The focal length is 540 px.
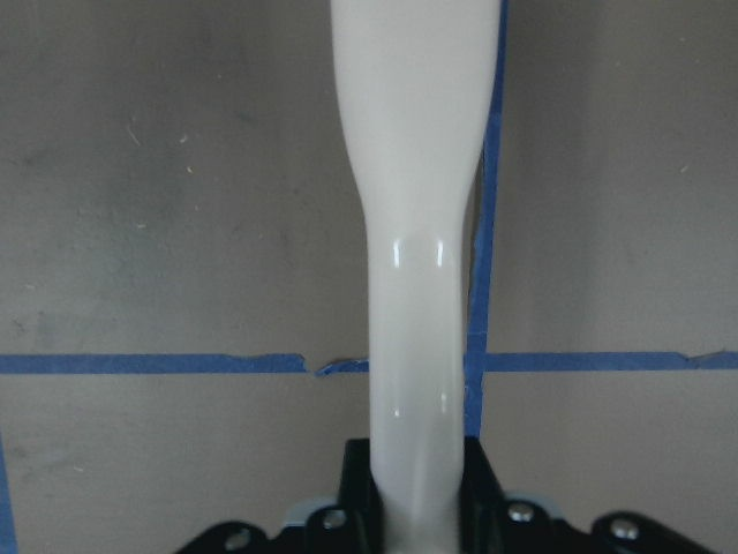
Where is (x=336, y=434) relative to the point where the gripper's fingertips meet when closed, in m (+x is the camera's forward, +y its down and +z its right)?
(0.109, 0.020, -0.030)

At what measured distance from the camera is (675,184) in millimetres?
246

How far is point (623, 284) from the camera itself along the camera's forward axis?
0.256m

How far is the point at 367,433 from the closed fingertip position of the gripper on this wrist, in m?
0.112

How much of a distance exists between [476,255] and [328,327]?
78 mm

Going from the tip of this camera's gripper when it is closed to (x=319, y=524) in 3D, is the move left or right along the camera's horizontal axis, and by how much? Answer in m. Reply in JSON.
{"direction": "left", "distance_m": 0.023}

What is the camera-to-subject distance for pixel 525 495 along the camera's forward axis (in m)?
0.281

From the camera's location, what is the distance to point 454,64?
129mm

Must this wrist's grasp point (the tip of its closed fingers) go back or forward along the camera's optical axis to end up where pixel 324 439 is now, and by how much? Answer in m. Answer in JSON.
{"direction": "forward", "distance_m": 0.109}

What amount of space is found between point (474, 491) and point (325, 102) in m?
0.170

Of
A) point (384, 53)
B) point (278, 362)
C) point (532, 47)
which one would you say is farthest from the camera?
point (278, 362)

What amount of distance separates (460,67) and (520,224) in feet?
0.424

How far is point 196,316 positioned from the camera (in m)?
0.252

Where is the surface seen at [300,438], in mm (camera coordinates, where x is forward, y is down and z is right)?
(269, 80, -35)

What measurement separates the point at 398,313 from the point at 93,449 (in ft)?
0.687

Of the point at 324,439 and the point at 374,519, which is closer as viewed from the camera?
the point at 374,519

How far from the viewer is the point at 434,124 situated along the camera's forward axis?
0.426 ft

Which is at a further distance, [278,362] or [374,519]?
[278,362]

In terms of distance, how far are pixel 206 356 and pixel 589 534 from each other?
191 millimetres

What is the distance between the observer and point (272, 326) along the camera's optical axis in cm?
25.5

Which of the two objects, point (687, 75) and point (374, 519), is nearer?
point (374, 519)

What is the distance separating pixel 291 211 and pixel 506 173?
99 millimetres

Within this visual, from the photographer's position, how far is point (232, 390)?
0.261m

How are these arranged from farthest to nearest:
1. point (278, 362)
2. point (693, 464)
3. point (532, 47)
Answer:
point (693, 464), point (278, 362), point (532, 47)

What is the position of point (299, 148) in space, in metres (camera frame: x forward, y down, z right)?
(0.236, -0.058, -0.031)

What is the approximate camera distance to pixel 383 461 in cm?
13.6

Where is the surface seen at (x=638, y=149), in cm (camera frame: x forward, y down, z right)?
(24.1, -5.9, 12.1)
